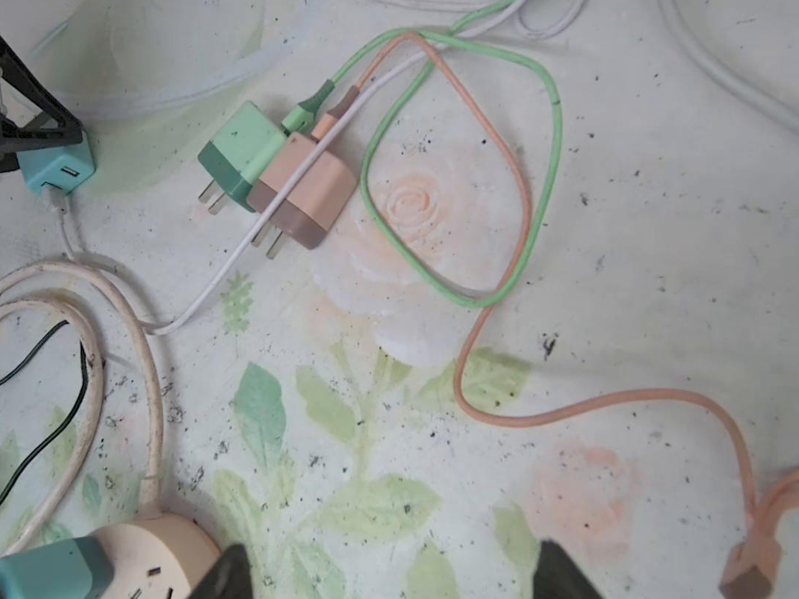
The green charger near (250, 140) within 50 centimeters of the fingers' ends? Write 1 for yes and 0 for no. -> 1
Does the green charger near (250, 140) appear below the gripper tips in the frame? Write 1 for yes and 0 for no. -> 0
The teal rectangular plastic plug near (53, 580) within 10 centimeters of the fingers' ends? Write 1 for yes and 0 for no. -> 0
